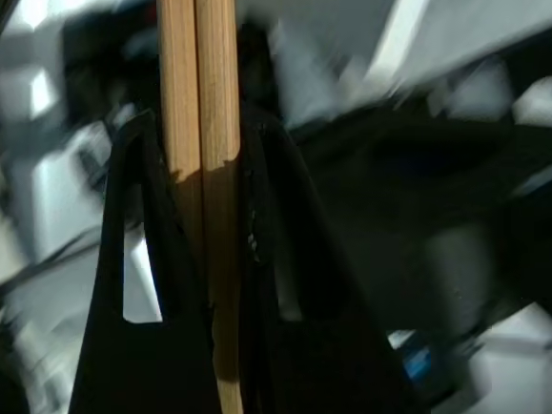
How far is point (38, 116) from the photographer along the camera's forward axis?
2.457ft

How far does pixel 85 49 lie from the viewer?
74.0 centimetres

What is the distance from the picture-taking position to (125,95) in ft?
2.655

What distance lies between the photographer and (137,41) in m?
0.768

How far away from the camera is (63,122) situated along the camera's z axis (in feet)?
2.537

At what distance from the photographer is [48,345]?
452mm

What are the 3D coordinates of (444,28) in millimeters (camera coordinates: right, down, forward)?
(352, -387, 1409)

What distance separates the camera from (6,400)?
432 millimetres

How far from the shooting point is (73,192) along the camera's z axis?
2.723 ft

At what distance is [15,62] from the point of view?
2.318ft

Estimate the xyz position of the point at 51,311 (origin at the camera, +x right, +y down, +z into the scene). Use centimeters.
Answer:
(-17.1, 8.0, 45.4)
